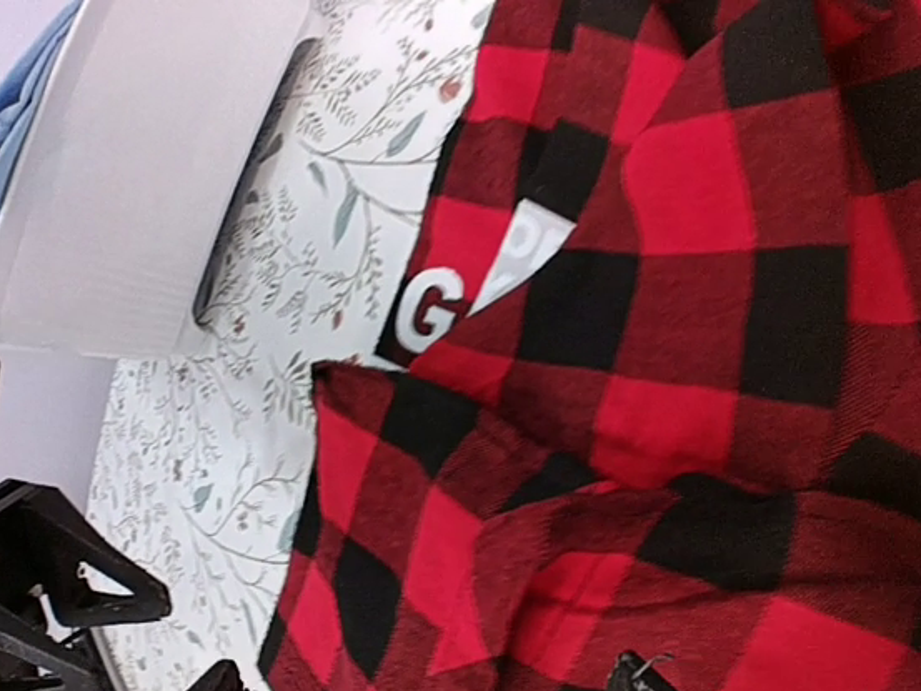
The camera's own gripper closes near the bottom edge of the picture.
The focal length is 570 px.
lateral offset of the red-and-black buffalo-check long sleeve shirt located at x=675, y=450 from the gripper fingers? Right 65 mm.
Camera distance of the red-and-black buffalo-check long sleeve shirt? 136 mm.
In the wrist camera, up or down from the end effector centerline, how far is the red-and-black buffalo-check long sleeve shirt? Up 17 mm.
